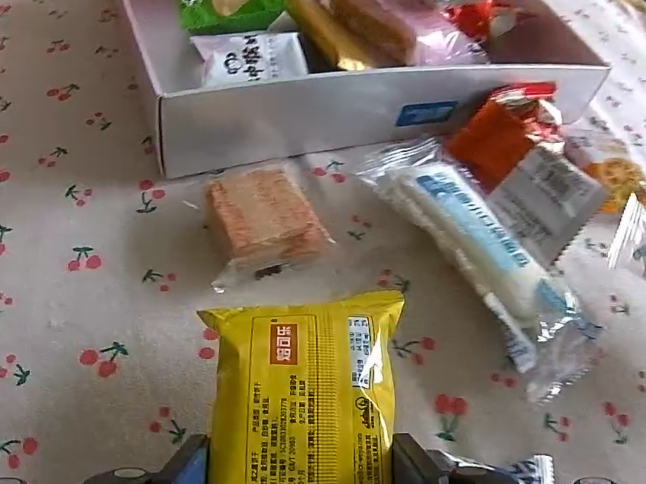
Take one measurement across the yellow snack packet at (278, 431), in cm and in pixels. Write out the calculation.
Actual size ≈ 4.8 cm
Edge pixels: (209, 433), (394, 428)
Apparent size = sqrt((394 - 209)^2 + (433 - 428)^2) = 185 px
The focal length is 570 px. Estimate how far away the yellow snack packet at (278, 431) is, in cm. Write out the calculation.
Distance = focal length * actual size / apparent size = 570 * 4.8 / 185 = 14.8 cm
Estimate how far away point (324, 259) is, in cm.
22.8
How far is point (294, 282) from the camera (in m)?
0.22
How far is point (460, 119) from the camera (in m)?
0.27
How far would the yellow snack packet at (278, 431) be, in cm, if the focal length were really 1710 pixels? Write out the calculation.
Distance = focal length * actual size / apparent size = 1710 * 4.8 / 185 = 44.4 cm
